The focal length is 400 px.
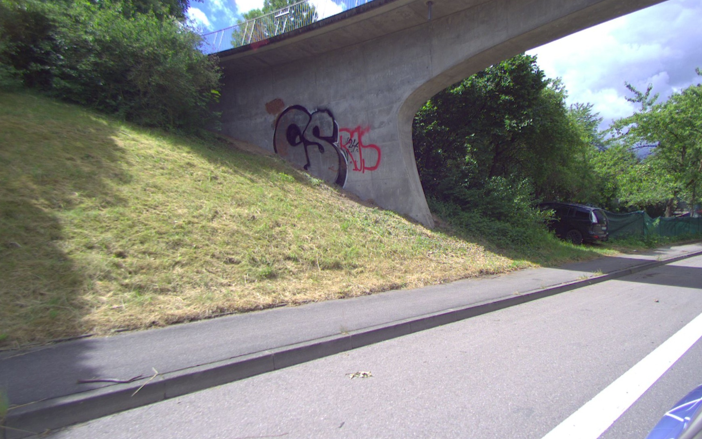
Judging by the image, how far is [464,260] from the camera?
1018 cm

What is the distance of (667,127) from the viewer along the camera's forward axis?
20640 millimetres

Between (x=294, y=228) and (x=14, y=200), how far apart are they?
185 inches

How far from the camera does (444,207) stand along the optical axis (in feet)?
51.8

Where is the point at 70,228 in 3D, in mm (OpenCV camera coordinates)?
(-4117, 129, 5955)

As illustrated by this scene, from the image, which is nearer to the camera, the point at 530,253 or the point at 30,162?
the point at 30,162

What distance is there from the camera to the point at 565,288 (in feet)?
26.8

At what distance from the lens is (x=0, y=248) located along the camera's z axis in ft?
16.8

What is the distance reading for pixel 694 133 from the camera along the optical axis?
2342cm

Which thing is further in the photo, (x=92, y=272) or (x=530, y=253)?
(x=530, y=253)

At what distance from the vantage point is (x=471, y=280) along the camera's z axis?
27.1 ft

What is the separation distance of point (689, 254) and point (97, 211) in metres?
18.8

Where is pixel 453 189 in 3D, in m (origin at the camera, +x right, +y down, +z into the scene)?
(4.30, -1.23, 16.77)

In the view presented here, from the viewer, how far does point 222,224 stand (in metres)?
7.74

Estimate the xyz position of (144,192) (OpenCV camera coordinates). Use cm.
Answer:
(-396, -51, 774)

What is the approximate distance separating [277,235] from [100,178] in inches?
135

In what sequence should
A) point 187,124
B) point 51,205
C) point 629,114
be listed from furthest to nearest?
point 629,114 > point 187,124 > point 51,205

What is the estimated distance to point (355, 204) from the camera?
45.2ft

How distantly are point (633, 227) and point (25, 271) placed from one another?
836 inches

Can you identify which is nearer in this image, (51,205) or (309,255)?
(51,205)

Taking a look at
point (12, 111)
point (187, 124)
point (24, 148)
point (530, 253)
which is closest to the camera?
point (24, 148)

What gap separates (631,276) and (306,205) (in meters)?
8.46

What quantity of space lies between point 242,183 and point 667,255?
563 inches
